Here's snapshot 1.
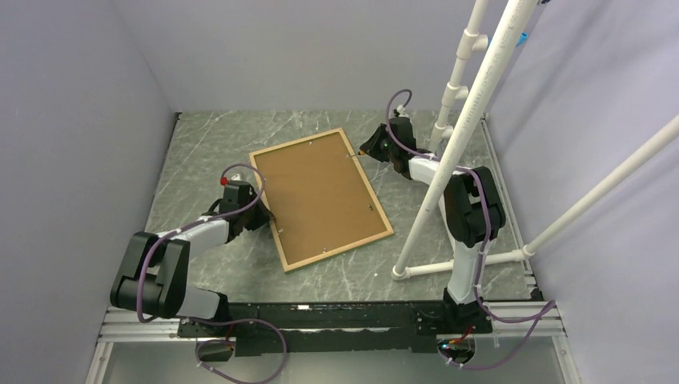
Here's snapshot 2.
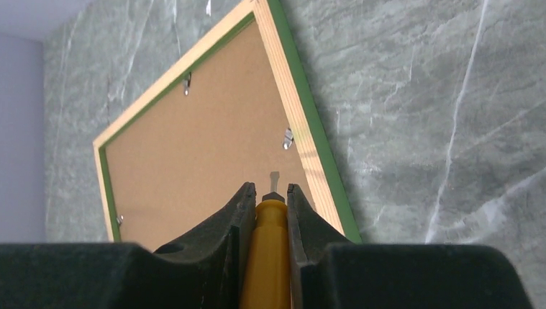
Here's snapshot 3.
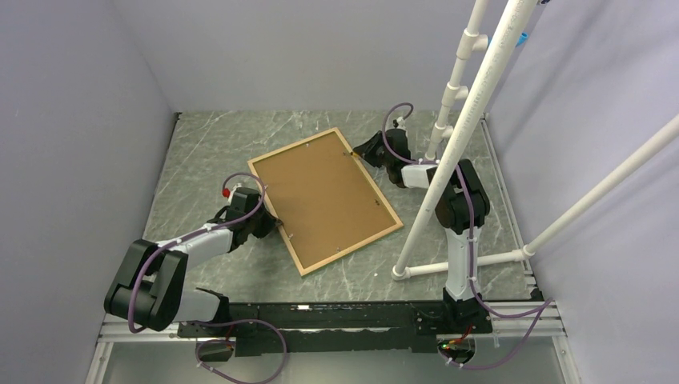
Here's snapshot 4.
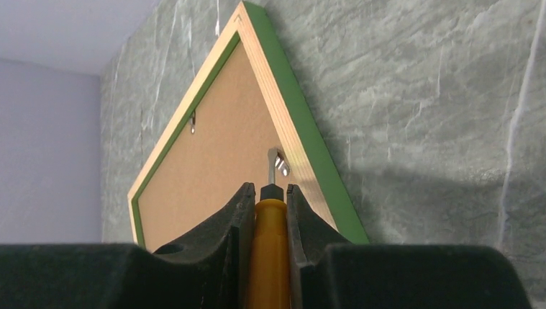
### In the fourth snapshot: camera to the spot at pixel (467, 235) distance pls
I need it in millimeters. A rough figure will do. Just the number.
127

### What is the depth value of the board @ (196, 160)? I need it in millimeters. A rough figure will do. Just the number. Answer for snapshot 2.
311

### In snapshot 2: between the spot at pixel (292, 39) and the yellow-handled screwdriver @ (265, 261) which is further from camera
spot at pixel (292, 39)

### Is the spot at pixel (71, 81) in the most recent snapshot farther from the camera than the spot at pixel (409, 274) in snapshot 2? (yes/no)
Yes.

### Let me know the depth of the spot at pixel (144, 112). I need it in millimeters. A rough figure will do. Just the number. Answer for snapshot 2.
369

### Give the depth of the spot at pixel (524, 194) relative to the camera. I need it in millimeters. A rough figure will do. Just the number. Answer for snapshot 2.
156

